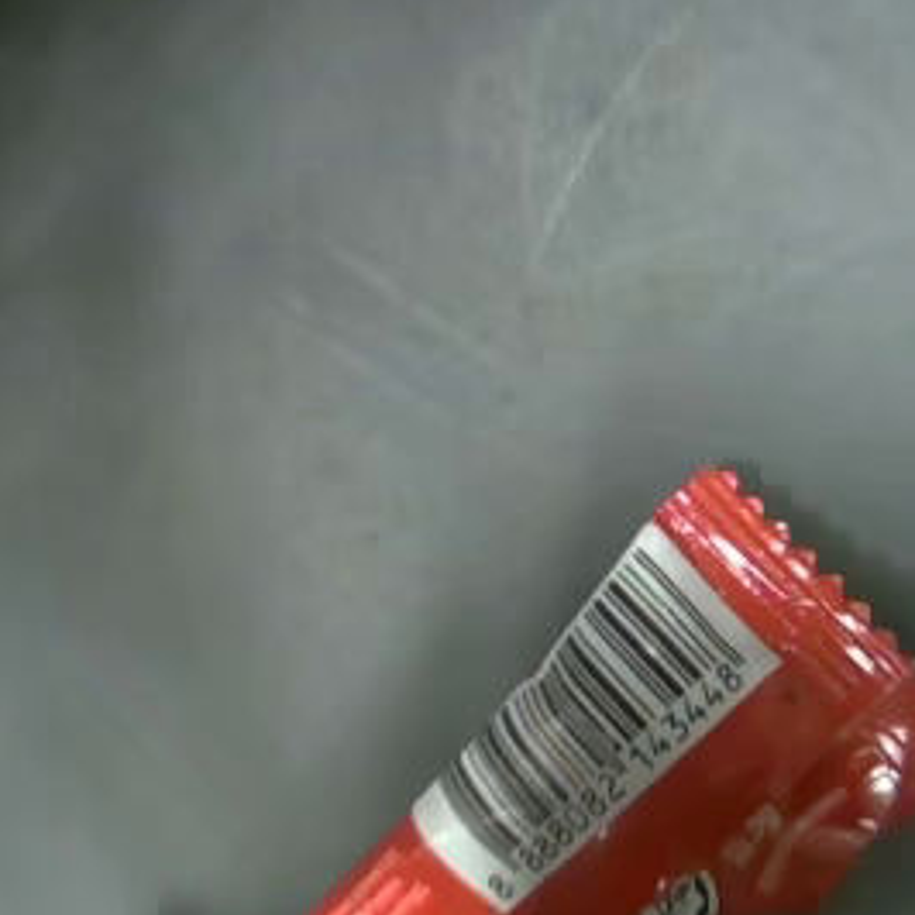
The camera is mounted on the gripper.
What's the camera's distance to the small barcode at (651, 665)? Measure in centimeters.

About 9.2 cm.

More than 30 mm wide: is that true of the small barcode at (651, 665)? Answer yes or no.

No.

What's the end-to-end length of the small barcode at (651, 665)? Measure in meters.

About 0.033 m.

